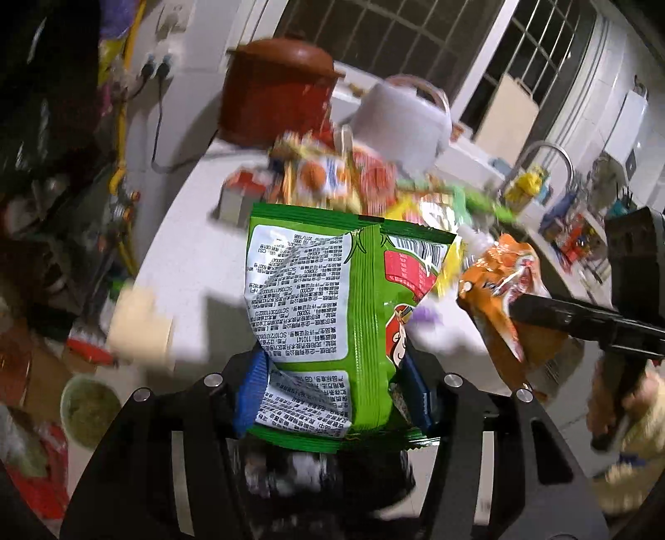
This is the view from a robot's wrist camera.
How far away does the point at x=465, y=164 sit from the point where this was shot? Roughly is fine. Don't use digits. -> seventy-three centimetres
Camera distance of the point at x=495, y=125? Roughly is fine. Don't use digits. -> seventy-four centimetres
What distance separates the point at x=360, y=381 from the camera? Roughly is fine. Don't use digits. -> eight centimetres
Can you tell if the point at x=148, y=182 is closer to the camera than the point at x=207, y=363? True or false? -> false
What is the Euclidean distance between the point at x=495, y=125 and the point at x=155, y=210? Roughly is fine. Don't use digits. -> one hundred twenty-seven centimetres
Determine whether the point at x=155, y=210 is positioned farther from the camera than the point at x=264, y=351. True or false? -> true
